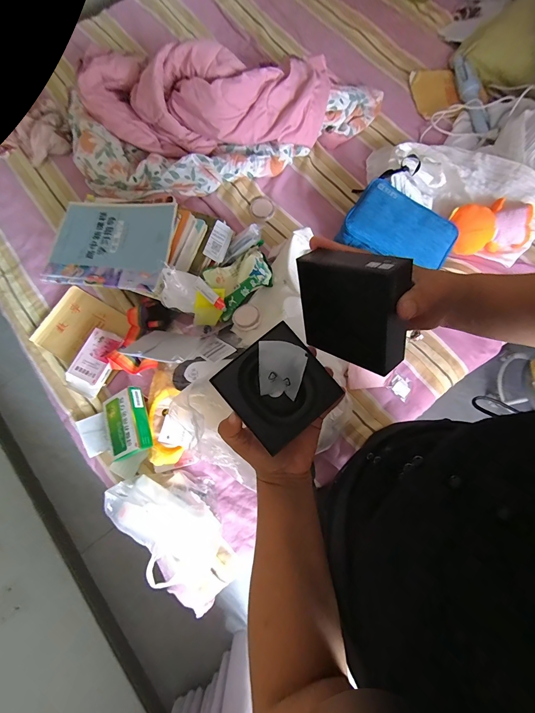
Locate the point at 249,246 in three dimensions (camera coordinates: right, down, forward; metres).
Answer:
(-0.045, -0.281, 0.764)

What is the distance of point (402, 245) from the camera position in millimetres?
735

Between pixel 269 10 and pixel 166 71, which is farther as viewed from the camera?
pixel 269 10

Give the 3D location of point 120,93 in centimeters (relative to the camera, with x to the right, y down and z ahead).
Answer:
(-45.4, -81.3, 92.7)

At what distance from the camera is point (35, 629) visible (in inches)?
35.55

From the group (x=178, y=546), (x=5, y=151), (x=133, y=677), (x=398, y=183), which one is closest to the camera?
(x=178, y=546)

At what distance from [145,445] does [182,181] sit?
2.392 ft

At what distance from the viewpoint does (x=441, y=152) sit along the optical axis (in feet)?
2.76

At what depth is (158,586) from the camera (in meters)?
0.57

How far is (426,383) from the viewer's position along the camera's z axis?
77.4 centimetres

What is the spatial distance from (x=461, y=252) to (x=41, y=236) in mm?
1222

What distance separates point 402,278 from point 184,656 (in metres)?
1.53

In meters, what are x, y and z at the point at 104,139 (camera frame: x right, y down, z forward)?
(-0.458, -0.610, 0.843)

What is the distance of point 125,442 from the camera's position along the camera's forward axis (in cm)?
69.1

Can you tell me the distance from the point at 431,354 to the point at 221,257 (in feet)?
1.97

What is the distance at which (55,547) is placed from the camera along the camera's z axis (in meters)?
1.15

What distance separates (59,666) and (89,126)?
1.58 m

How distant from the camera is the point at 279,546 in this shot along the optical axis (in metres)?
0.30

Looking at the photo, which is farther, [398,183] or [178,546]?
[398,183]

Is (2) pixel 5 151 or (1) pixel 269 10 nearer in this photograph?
(2) pixel 5 151

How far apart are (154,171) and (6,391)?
3.814 ft

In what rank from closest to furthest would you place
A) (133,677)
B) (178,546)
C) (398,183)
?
(178,546) → (398,183) → (133,677)

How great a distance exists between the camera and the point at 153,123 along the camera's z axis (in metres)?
0.88
